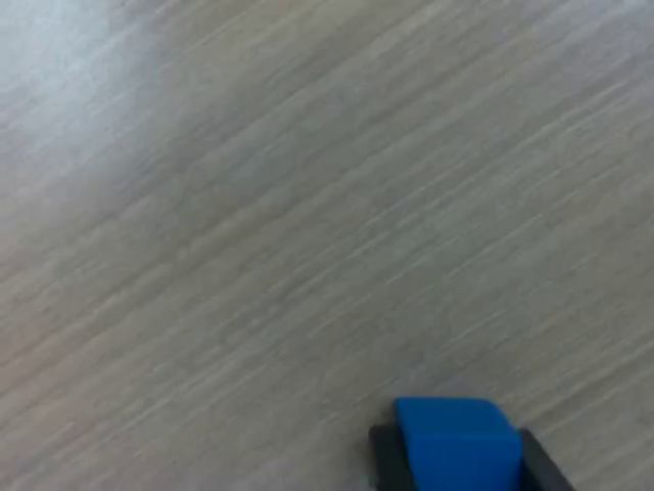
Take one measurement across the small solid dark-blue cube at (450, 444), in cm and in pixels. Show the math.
Real size: about 2.6 cm
Opposite edges: (405, 444), (520, 444)
Apparent size = 520 - 405 = 115 px
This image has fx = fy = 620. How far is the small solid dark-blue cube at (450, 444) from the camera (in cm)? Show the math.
Depth = focal length * real size / apparent size = 620 * 2.6 / 115 = 14.0 cm
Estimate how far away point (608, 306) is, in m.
0.165
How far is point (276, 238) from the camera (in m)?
0.164
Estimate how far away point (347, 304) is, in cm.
16.5
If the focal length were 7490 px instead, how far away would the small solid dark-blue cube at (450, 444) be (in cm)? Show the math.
Depth = focal length * real size / apparent size = 7490 * 2.6 / 115 = 169.3 cm
